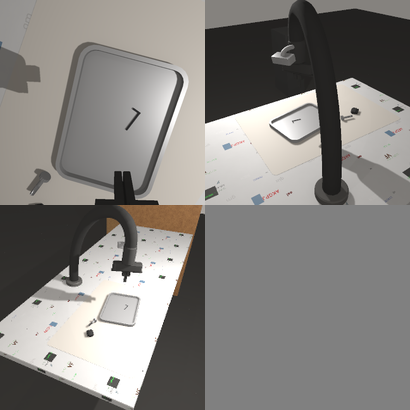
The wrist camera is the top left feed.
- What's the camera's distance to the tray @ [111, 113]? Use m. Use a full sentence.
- In this image, the depth of the tray @ [111, 113] is roughly 0.271 m.
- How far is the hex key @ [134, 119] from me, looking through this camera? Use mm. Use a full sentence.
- Looking through the camera, the hex key @ [134, 119] is about 266 mm away.
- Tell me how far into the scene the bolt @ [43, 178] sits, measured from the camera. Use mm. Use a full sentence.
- The bolt @ [43, 178] has a depth from the camera of 287 mm.
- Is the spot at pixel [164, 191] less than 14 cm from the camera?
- No.
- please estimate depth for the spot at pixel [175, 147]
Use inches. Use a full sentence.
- The spot at pixel [175, 147] is at a depth of 10.7 in.
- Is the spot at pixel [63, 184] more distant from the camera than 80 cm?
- No.
